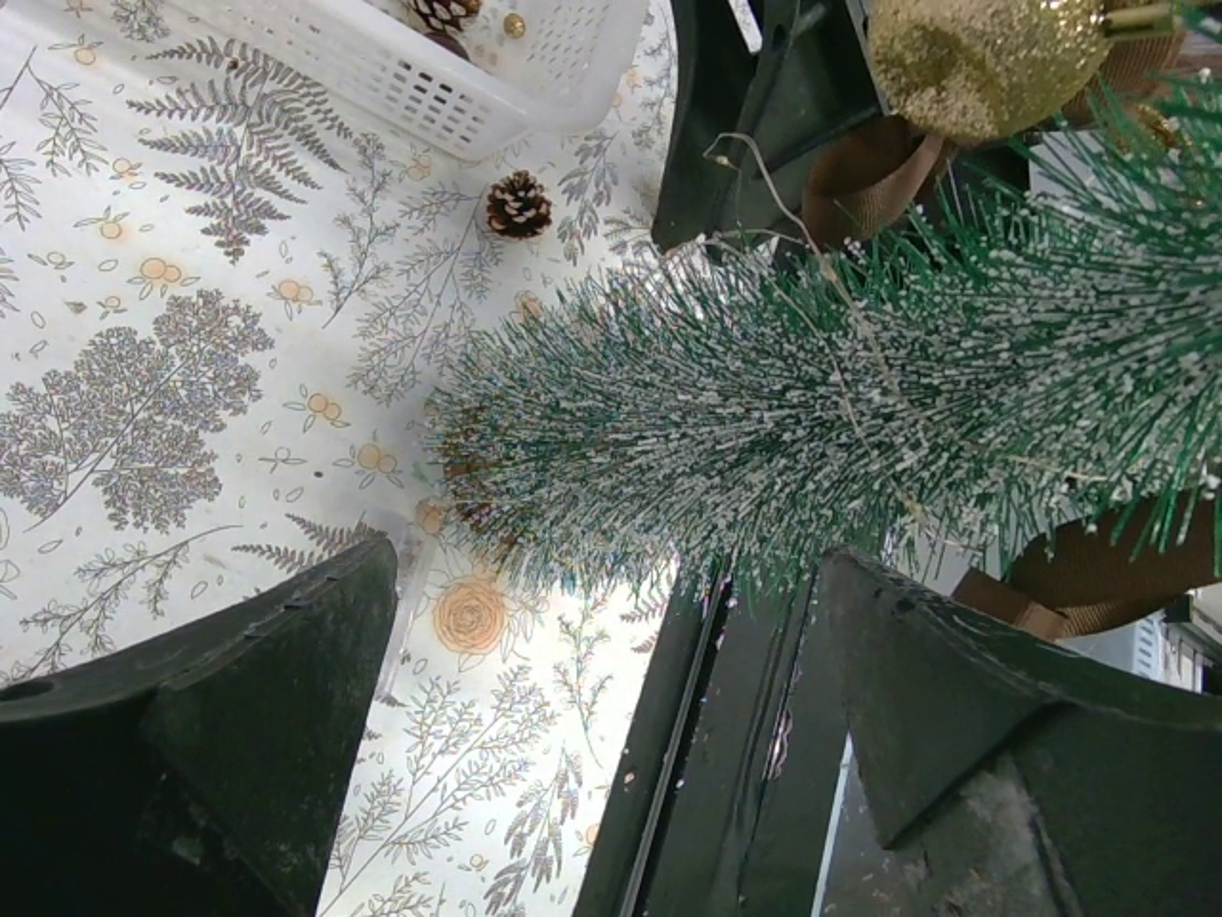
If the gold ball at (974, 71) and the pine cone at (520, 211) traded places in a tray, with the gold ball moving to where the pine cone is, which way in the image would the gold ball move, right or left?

left

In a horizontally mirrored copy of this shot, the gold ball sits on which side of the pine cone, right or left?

left

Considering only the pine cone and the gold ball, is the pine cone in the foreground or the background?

the background

